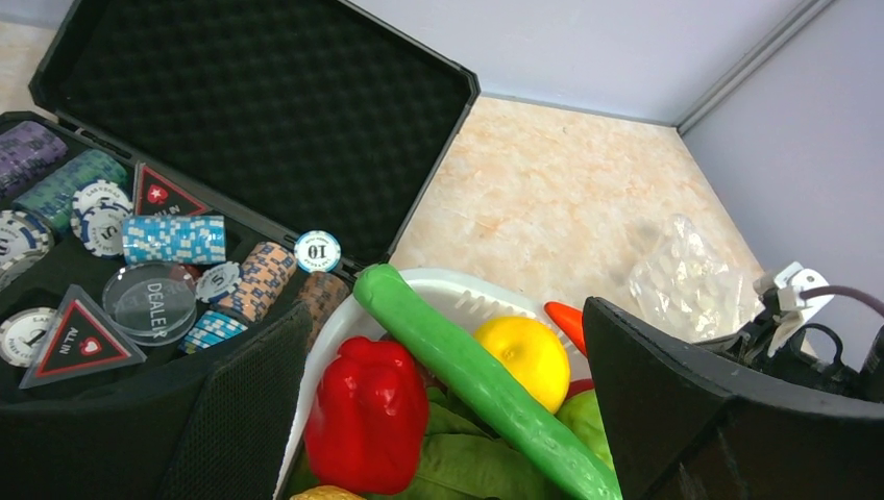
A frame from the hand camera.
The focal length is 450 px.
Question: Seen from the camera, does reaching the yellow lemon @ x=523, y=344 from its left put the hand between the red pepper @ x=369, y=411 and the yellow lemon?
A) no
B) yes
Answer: B

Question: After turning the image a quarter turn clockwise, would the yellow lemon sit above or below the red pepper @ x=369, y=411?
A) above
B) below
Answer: B

